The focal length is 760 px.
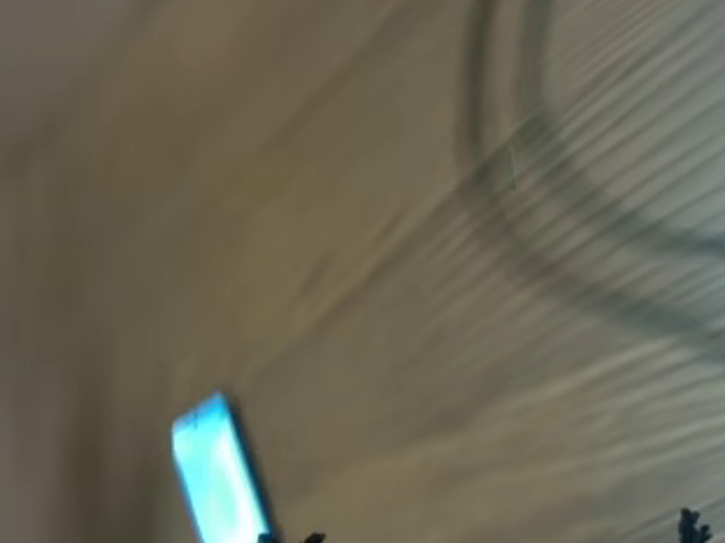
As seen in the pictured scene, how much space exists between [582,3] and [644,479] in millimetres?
222

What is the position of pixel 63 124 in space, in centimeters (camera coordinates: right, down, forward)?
(-24.2, -12.2, 68.6)

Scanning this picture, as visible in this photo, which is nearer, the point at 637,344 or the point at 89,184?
the point at 637,344

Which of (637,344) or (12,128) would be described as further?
(12,128)

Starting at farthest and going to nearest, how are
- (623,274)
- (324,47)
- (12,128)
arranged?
(12,128) > (324,47) > (623,274)

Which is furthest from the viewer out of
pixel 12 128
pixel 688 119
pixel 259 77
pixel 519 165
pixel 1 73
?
pixel 12 128

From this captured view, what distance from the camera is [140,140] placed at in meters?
0.605

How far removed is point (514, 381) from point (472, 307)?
0.045m

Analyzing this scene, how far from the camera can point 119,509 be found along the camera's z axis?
0.639 m

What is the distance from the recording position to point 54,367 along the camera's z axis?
0.707 meters

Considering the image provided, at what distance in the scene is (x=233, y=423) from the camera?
1.731ft

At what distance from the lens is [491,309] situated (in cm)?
38.0

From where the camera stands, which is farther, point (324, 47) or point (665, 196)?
point (324, 47)

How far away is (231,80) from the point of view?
528mm

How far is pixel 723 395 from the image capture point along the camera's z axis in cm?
29.6

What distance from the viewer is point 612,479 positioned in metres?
0.333

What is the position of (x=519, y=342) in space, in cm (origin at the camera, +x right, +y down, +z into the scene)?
(7.9, 3.5, 36.9)

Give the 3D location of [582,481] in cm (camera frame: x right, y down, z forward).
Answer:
(10.5, 10.0, 34.4)

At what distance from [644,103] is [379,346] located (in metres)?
0.200

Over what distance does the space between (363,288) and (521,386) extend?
4.66 inches

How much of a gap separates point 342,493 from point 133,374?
234 millimetres

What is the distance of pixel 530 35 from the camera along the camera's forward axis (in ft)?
1.194

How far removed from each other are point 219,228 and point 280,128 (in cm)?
8.7
